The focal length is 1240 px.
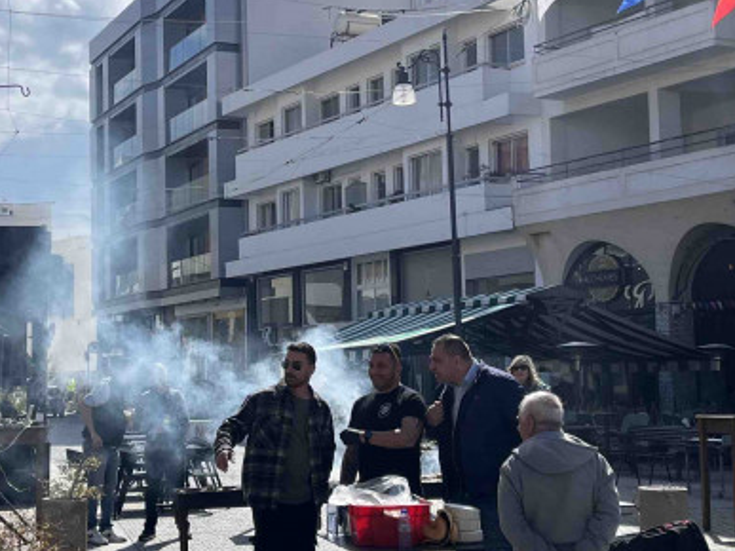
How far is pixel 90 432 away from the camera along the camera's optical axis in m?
13.1

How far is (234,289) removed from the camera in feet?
163

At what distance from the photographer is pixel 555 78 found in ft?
95.6

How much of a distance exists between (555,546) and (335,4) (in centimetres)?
4404

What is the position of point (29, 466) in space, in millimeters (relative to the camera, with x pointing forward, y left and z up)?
(14854, 4131, -2338)

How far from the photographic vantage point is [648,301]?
28.0 meters

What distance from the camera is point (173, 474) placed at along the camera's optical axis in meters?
13.4

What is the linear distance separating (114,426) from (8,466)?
9.13 ft

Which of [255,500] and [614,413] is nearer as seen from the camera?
[255,500]

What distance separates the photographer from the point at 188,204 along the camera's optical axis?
53.7m

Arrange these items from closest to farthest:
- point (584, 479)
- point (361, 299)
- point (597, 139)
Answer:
1. point (584, 479)
2. point (597, 139)
3. point (361, 299)

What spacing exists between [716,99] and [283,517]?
2399 centimetres

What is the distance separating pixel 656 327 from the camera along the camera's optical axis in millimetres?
27213

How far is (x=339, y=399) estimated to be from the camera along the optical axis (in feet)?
82.7

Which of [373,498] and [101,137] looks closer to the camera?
[373,498]

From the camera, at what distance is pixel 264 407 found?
7.14 m

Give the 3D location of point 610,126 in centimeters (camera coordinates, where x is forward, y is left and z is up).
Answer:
(3108, -586, 364)

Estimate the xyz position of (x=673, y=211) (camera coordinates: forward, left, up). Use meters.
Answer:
(26.95, -6.36, 1.34)

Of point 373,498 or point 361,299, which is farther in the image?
point 361,299

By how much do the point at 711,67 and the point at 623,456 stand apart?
33.5 feet

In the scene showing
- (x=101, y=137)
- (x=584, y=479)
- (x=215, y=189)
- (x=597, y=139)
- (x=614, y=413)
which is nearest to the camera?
(x=584, y=479)

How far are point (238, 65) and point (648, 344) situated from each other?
107ft

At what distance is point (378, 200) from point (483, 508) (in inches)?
1261
